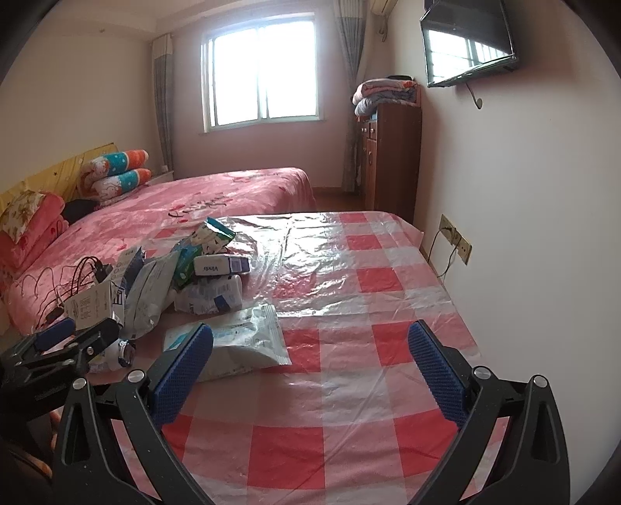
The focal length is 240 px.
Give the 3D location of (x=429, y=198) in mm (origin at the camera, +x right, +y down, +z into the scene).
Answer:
(703, -352, 1292)

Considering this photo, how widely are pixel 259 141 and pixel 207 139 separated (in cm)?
68.0

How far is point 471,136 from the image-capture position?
734mm

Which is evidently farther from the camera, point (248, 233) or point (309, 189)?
point (309, 189)

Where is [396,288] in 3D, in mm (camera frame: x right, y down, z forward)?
(109, 40, 300)

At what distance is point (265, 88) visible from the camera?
2209 millimetres

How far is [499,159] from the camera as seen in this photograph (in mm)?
580

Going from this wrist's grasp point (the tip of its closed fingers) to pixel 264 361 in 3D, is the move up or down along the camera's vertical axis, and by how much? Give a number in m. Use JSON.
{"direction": "down", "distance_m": 0.054}

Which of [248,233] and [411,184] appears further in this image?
[411,184]

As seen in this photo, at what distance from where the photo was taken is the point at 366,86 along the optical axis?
47.96 inches

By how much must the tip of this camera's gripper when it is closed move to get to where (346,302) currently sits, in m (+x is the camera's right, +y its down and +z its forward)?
(0.039, 0.018, 0.153)

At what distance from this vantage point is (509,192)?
1.827 feet

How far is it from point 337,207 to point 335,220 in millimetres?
1811

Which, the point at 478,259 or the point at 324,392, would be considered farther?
the point at 478,259

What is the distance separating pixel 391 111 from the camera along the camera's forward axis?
125.9 cm

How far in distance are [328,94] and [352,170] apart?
2.971 ft

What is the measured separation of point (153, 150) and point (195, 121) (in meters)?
0.693

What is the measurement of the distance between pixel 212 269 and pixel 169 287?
61mm

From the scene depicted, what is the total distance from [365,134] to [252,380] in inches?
82.67

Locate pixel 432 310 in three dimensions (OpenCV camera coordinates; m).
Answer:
(0.143, 0.064, 0.256)

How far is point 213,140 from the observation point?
2.463m

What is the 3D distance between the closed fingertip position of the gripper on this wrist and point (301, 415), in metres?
0.099

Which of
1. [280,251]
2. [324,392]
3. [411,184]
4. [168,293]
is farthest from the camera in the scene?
[411,184]

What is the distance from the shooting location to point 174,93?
6.972 ft

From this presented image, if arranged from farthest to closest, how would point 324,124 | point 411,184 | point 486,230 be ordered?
point 324,124, point 411,184, point 486,230

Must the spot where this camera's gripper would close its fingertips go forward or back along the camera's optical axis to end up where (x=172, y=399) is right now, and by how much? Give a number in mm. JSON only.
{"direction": "back", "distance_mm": 66}

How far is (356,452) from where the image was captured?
0.132m
